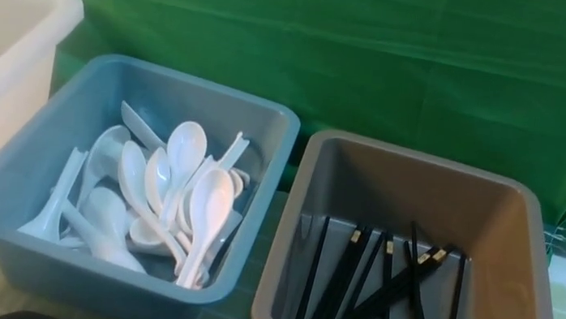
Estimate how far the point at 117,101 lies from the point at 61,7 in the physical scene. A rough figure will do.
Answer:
11 cm
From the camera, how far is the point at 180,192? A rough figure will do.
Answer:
67 cm
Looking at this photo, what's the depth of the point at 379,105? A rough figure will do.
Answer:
73 cm
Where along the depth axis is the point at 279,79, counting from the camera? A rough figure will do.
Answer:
74 cm
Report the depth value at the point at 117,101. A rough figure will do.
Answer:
77 cm
